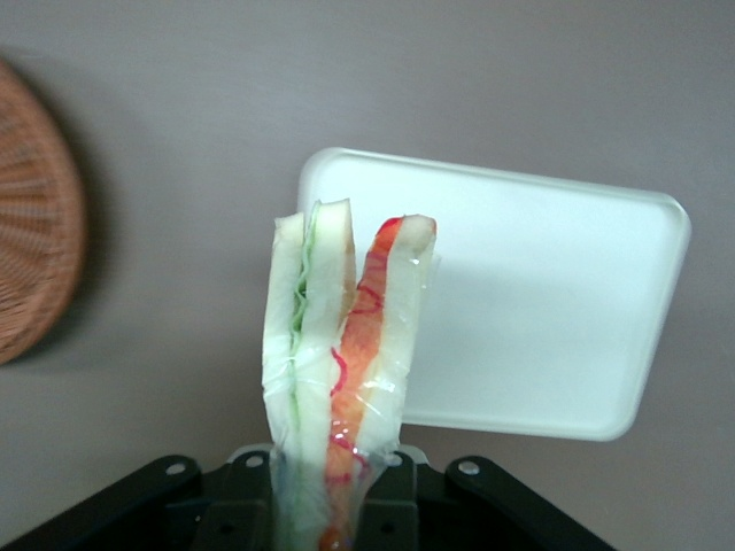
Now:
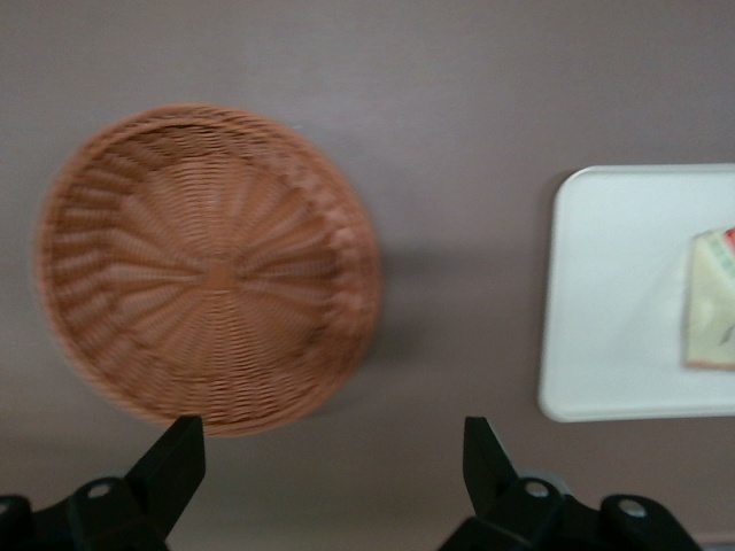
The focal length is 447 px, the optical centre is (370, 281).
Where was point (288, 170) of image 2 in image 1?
[2, 97]
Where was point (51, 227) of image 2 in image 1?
out of view
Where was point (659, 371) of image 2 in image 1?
[416, 374]
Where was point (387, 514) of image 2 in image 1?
hidden
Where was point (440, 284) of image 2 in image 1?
[185, 249]
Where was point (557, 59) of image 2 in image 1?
[318, 29]
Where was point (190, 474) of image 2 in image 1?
on the gripper
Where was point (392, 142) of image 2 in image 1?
[136, 90]
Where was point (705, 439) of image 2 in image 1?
[462, 450]
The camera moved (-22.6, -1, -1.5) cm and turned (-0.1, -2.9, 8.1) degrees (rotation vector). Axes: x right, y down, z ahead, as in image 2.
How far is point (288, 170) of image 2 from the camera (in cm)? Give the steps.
In image 1: (2, 97)
Lens distortion: small
With the camera's turn undone = (2, 97) rotated by (0.1, 2.9, -8.1) degrees = (17, 154)
Parallax in x = 17 - 288 = -271 px
Pixels from centre = 17 - 370 = -353 px
Depth = (focal length · move right - pixels from centre · move ahead) / parallax = (447 · (-22.6) - (-353) · (-1.5)) / (-271) = (-10102.2 - 529.5) / (-271) = -10631.7 / (-271) = 39.2 cm
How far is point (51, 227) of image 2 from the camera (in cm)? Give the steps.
In image 1: out of view, so can't triangulate
Depth by eye ≈ 36.7 cm
